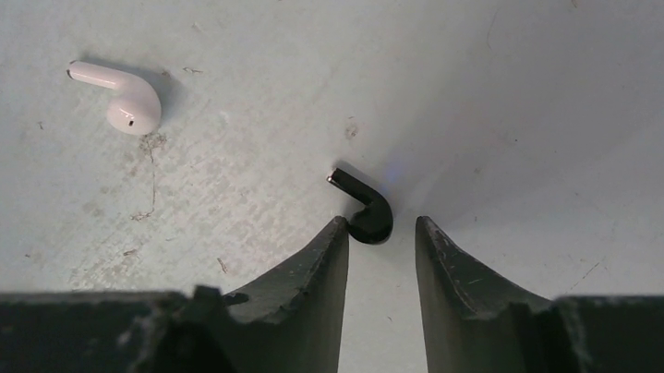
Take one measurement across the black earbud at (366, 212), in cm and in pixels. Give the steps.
Actual span ~ 2.9 cm
Opposite edges: (352, 175), (378, 243)
Span in pixels = sqrt((378 - 352)**2 + (243 - 175)**2) = 73 px
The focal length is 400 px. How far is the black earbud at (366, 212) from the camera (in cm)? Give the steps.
Depth = focal length * actual span / span in pixels = 400 * 2.9 / 73 = 15.9 cm
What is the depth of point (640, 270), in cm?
15.9
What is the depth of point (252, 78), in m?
0.131
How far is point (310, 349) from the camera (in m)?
0.074
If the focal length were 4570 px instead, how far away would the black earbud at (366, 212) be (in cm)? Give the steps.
Depth = focal length * actual span / span in pixels = 4570 * 2.9 / 73 = 181.5 cm
